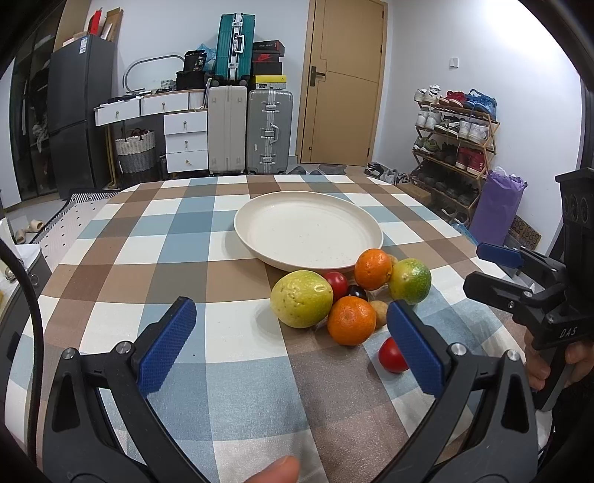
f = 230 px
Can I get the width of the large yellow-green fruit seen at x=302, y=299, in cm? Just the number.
5.6
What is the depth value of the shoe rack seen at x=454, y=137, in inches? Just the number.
52.4
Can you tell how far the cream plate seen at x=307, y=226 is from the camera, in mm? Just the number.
378
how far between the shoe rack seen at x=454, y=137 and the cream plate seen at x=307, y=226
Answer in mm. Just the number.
1743
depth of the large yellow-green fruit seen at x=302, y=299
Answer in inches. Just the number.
7.4
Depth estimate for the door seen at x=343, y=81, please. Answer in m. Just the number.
2.579
